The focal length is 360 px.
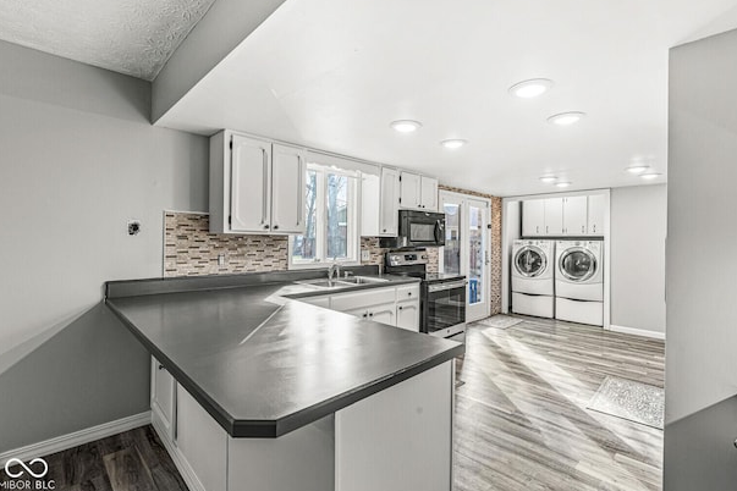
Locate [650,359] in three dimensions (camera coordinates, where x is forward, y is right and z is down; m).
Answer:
(4.20, 3.28, 1.33)

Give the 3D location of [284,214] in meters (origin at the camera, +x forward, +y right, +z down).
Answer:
(3.10, -0.71, -0.27)

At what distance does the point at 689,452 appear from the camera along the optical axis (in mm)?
1355

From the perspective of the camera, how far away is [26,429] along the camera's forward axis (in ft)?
7.31

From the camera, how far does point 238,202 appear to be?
280 centimetres

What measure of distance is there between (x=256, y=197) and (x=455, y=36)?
1.98 metres

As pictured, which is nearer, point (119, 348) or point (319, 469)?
point (319, 469)

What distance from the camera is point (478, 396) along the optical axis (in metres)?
3.04

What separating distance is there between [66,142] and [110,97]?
416 millimetres

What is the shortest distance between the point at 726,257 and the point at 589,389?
240cm

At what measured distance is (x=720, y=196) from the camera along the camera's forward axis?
4.32ft

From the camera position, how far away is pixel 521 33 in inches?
56.0

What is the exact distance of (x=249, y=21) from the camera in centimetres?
141

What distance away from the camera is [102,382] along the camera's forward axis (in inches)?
98.1

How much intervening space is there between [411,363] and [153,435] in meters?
2.23

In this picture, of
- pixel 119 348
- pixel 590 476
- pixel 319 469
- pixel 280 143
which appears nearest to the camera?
pixel 319 469

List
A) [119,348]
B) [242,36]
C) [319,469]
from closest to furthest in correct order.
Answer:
[319,469]
[242,36]
[119,348]

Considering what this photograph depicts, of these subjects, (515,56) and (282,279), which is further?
(282,279)

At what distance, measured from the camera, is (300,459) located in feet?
3.63

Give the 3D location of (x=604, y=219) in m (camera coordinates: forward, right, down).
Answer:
(5.75, 3.77, -0.42)

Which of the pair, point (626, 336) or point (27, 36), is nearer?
point (27, 36)

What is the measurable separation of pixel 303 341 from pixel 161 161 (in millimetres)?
2061

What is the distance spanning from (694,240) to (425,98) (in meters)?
1.45
